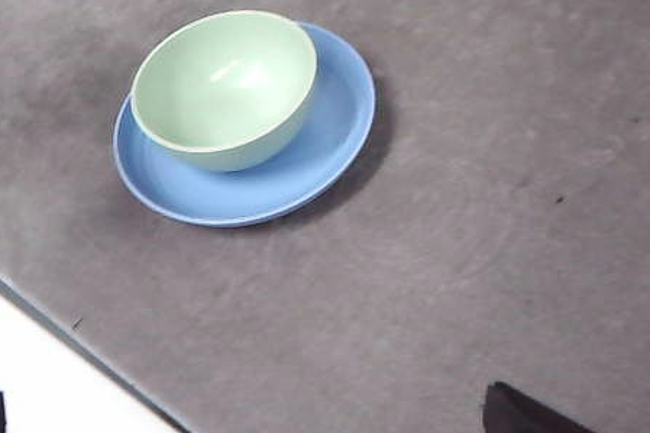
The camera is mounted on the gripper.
Horizontal alignment with the bowl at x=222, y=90 requires moving which way, left or right? -> left
